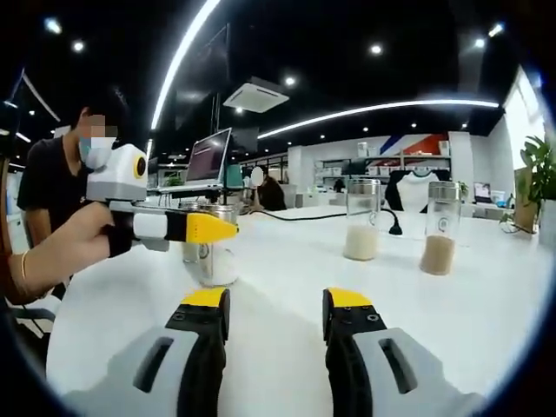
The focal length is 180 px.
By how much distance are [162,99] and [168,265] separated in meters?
3.504

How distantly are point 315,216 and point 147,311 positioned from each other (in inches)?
24.72

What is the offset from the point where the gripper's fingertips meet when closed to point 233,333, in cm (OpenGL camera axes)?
(-4.4, -3.9, 1.4)

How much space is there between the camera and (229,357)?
0.287ft

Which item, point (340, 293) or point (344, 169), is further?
point (344, 169)

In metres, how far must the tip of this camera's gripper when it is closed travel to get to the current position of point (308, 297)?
0.056

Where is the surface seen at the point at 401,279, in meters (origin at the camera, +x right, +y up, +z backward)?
(0.155, -0.087, -0.175)

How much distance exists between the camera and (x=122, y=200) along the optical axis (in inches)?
5.45

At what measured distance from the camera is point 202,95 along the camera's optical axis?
639mm

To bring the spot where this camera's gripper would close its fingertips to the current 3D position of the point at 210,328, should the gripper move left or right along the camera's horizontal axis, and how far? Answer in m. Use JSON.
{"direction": "left", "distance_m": 0.039}

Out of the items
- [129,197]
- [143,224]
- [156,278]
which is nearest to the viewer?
[143,224]

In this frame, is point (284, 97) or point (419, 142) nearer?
point (284, 97)

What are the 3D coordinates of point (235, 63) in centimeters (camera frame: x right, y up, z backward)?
(-64.2, 231.4, -220.0)

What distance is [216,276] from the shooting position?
181mm

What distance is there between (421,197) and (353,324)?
110.2 cm

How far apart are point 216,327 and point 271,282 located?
0.468ft

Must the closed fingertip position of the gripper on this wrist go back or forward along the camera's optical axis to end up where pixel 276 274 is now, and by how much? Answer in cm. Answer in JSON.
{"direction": "forward", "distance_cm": 9.5}

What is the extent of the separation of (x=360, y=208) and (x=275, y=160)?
5.759 meters

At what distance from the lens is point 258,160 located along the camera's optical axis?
19.513ft

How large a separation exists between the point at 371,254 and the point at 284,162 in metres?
5.648

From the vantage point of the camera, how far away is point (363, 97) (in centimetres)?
310.3

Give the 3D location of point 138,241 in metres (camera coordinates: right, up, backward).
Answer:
(-0.136, -0.033, -0.142)

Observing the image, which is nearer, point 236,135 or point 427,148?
point 236,135

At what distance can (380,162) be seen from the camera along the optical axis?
4.438 meters

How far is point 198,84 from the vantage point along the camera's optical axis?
0.652 meters

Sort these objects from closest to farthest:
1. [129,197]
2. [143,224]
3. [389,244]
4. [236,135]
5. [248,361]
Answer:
[248,361] < [143,224] < [129,197] < [389,244] < [236,135]

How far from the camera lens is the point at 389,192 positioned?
102.0 cm
